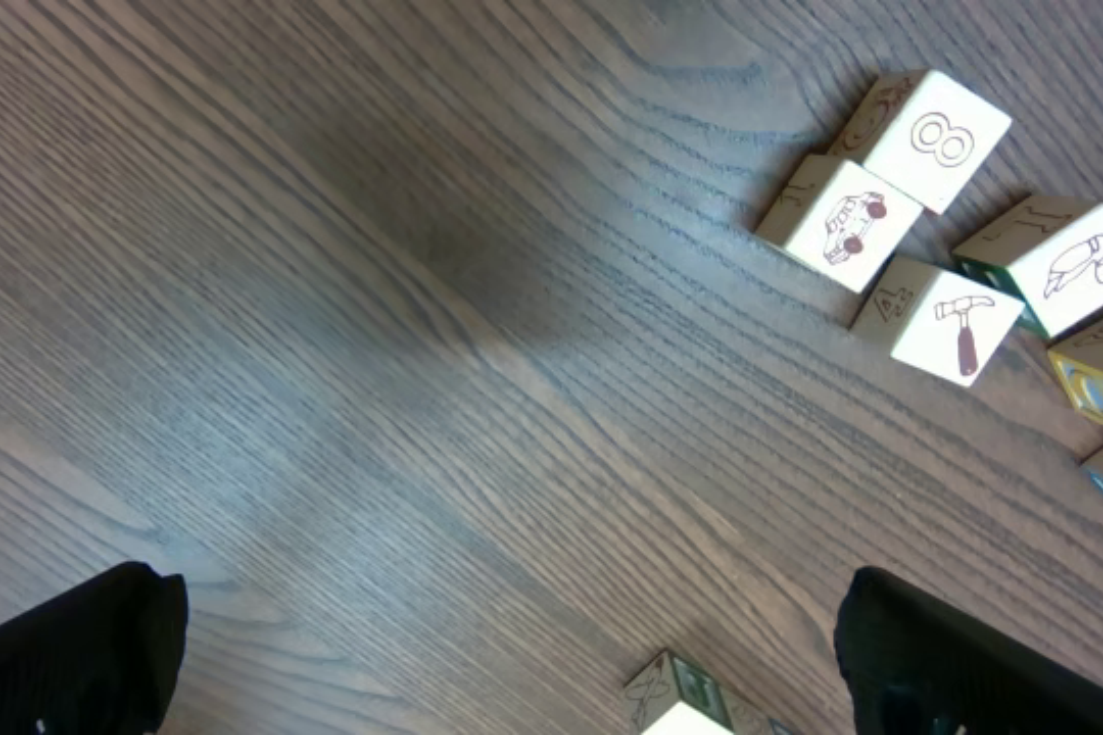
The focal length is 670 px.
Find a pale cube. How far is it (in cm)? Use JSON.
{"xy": [924, 131], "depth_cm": 18.8}
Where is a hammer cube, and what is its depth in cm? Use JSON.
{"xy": [938, 317], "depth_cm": 20.7}
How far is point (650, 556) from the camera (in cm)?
27.5
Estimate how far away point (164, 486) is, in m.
0.272
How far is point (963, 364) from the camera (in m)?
0.211
